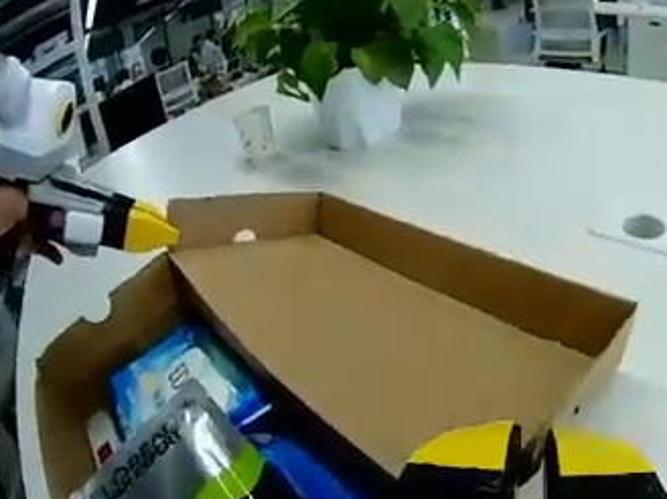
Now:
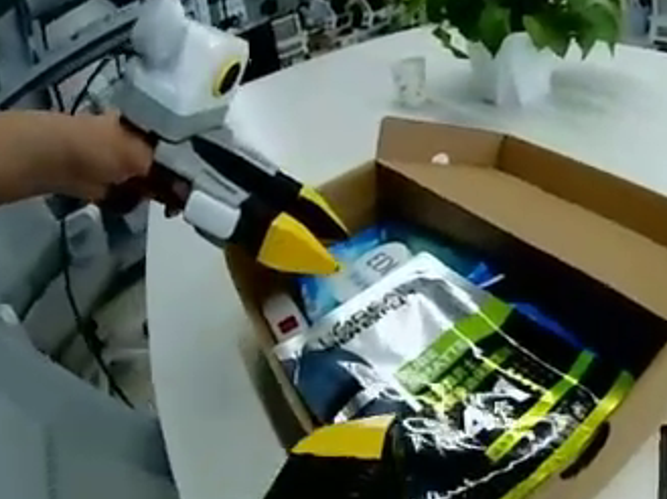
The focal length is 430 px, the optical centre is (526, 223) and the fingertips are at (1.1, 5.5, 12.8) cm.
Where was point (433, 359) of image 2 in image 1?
out of view
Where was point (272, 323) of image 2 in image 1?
[94, 449]
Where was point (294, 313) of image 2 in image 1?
[111, 437]
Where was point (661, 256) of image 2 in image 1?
[502, 335]
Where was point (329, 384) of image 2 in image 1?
out of view
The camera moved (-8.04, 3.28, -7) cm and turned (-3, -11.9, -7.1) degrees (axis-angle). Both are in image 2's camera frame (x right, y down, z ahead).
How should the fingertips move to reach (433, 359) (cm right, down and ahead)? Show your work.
Same point in image 1: out of view, so can't triangulate
Depth by eye ≈ 20.3 cm
Right of the camera ≈ -4.6 cm
Down from the camera ≈ 6.8 cm
From the fingertips = (right, down, depth) − fingertips = (-4.6, 6.8, 20.3) − (1.1, 5.5, 12.8) = (-5.7, 1.3, 7.5) cm
Between the fingers? no
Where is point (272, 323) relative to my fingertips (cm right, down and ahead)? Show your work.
Same point in image 1: (94, 449)
Lens distortion: too large to triangulate
Depth by eye ≈ 27.6 cm
Right of the camera ≈ -19.1 cm
Down from the camera ≈ 7.5 cm
From the fingertips = (right, down, depth) − fingertips = (-19.1, 7.5, 27.6) − (1.1, 5.5, 12.8) = (-20.2, 2.0, 14.8) cm
Between the fingers? no
